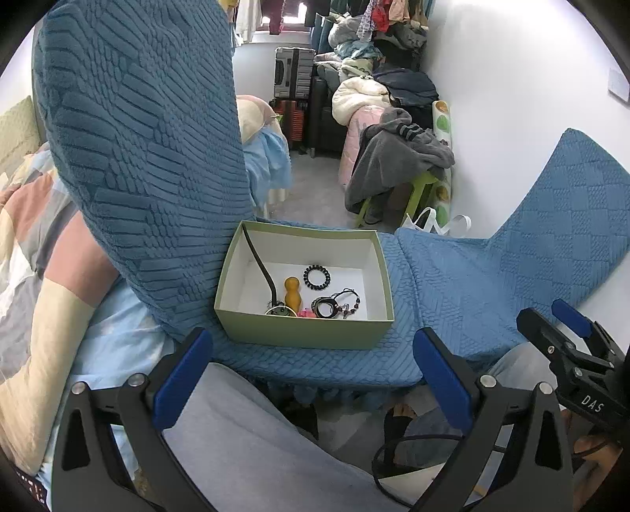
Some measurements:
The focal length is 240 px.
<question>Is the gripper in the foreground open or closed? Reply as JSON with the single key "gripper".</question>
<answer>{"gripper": "open"}</answer>
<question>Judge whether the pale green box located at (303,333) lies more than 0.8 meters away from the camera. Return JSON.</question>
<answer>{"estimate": false}</answer>
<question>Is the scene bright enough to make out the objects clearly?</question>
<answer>Yes, the scene is well lit and the objects are easy to make out.</answer>
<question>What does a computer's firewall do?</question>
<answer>It monitors network traffic and blocks connections that its rules don't allow.</answer>
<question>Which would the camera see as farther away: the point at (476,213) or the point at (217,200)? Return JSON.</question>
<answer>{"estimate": "point at (476,213)"}</answer>
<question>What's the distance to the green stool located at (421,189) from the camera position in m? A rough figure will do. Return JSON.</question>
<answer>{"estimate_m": 0.89}</answer>
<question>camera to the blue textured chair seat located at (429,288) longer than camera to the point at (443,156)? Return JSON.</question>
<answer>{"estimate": false}</answer>
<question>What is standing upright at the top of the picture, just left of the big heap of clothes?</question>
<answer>It is a silver-grey suitcase.</answer>
